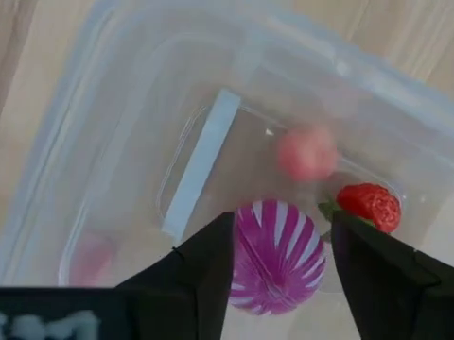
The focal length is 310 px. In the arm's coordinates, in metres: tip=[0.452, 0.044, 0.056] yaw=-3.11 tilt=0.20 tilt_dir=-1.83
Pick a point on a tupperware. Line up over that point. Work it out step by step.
Tupperware: at (119, 123)
Where the gripper would land: (272, 203)
Error right in the image ≈ -0.075 m
Error up in the image ≈ 0.035 m
Image right, in the arm's axes = (cos(yaw), sin(yaw)) = (cos(-3.11), sin(-3.11)) = (-1.000, -0.032)
Image up, in the arm's axes = (-sin(yaw), cos(yaw)) = (0.032, -1.000)
Move = error right × image right + error up × image up = -0.075 × (-1.000, -0.032) + 0.035 × (0.032, -1.000) = (0.076, -0.033) m
Goal = tip + move = (0.452, 0.044) + (0.076, -0.033) = (0.528, 0.011) m
Distance to move = √(0.076² + (-0.033)²) = 0.083 m
Already lined up (within 0.02 m)? 0.083 ≥ 0.02, so no
